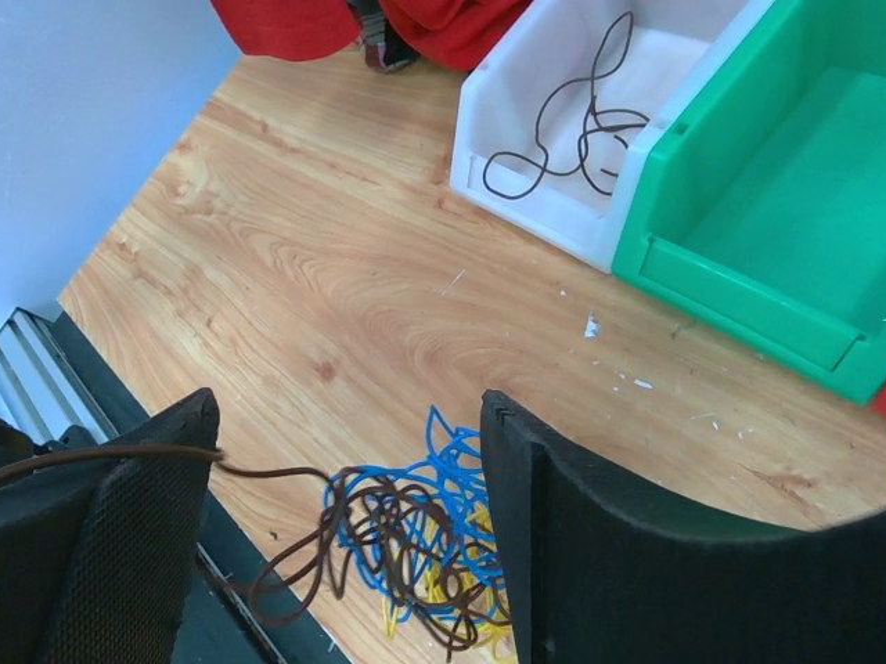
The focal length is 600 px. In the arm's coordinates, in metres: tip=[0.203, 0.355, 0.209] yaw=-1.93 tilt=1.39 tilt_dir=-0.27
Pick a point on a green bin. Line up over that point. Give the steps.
Green bin: pixel (792, 238)
Going straight down, the gripper lands at: (541, 532)
Error right in the image ≈ 0.147 m
Error up in the image ≈ 0.130 m
Image right, in the arm's axes = (cos(yaw), sin(yaw)) = (cos(-1.93), sin(-1.93)) = (-0.352, -0.936)
Image up, in the arm's axes = (-sin(yaw), cos(yaw)) = (0.936, -0.352)
Move = error right × image right + error up × image up = 0.147 × (-0.352, -0.936) + 0.130 × (0.936, -0.352) = (0.070, -0.183) m
Goal = tip + move = (0.203, 0.355) + (0.070, -0.183) = (0.273, 0.172) m
Length of the move = √(0.070² + (-0.183)²) = 0.196 m
Lined up before the move (within 0.02 m)? 0.196 ≥ 0.02, so no
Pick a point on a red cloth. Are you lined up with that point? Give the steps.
Red cloth: pixel (295, 31)
Going straight down, the gripper lands at: (541, 532)
Error right in the image ≈ -0.067 m
Error up in the image ≈ 0.253 m
Image right, in the arm's axes = (cos(yaw), sin(yaw)) = (cos(-1.93), sin(-1.93)) = (-0.352, -0.936)
Image up, in the arm's axes = (-sin(yaw), cos(yaw)) = (0.936, -0.352)
Move = error right × image right + error up × image up = -0.067 × (-0.352, -0.936) + 0.253 × (0.936, -0.352) = (0.260, -0.026) m
Goal = tip + move = (0.203, 0.355) + (0.260, -0.026) = (0.463, 0.329) m
Length of the move = √(0.260² + (-0.026)²) = 0.261 m
Lined up (within 0.02 m)? 0.261 ≥ 0.02, so no
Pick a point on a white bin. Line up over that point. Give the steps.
White bin: pixel (691, 31)
Going straight down, the gripper lands at: (541, 532)
Error right in the image ≈ 0.138 m
Error up in the image ≈ 0.286 m
Image right, in the arm's axes = (cos(yaw), sin(yaw)) = (cos(-1.93), sin(-1.93)) = (-0.352, -0.936)
Image up, in the arm's axes = (-sin(yaw), cos(yaw)) = (0.936, -0.352)
Move = error right × image right + error up × image up = 0.138 × (-0.352, -0.936) + 0.286 × (0.936, -0.352) = (0.219, -0.230) m
Goal = tip + move = (0.203, 0.355) + (0.219, -0.230) = (0.422, 0.125) m
Length of the move = √(0.219² + (-0.230)²) = 0.318 m
Lined up before the move (within 0.02 m)? 0.318 ≥ 0.02, so no
